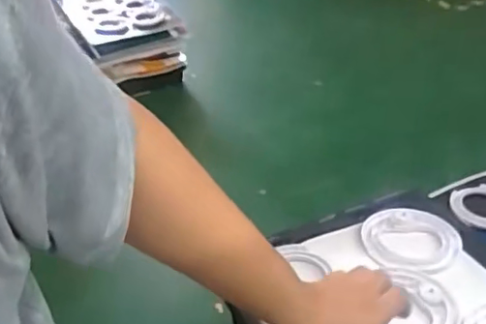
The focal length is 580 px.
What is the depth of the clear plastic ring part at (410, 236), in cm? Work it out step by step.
Opposite edges: (359, 233), (462, 244)
True size ≈ 14.3 cm
Apparent size = √((462 − 359)² + (244 − 233)²) = 104 px
Distance from the camera = focal length × true size / apparent size = 580 × 14.3 / 104 = 79.8 cm
